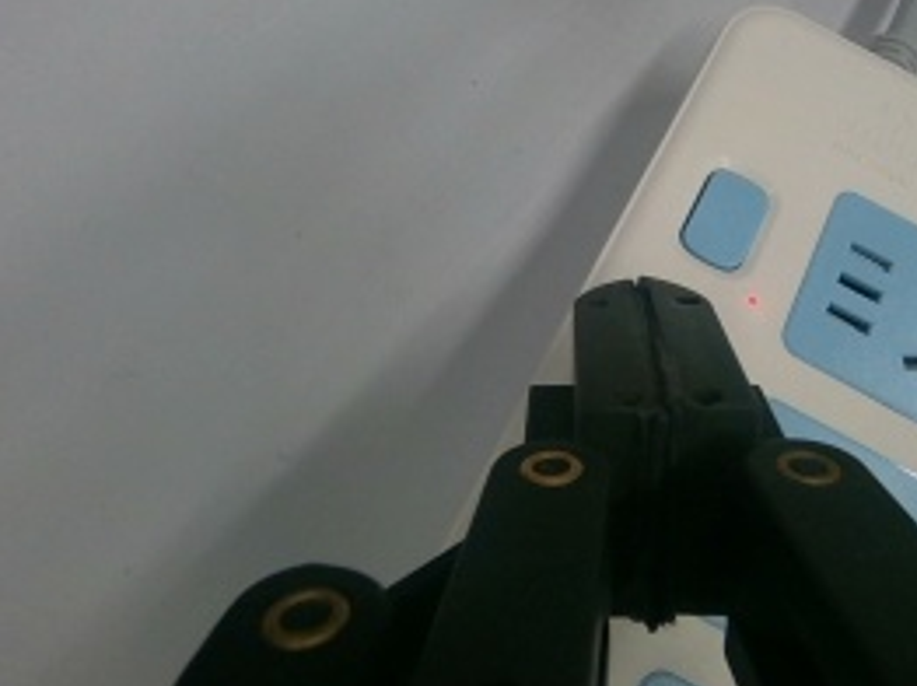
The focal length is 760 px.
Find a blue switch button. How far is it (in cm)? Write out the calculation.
Position in the image: (726, 215)
Edges: (693, 204), (759, 236)
Apparent size = √((759 - 693)² + (236 - 204)²) = 73 px
Real size ≈ 1.2 cm
Depth = focal length · real size / apparent size = 760 · 1.2 / 73 = 12.5 cm
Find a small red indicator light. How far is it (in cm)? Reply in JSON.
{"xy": [750, 299], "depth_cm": 12.4}
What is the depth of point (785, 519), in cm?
6.6
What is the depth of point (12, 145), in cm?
14.1
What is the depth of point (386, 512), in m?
0.130
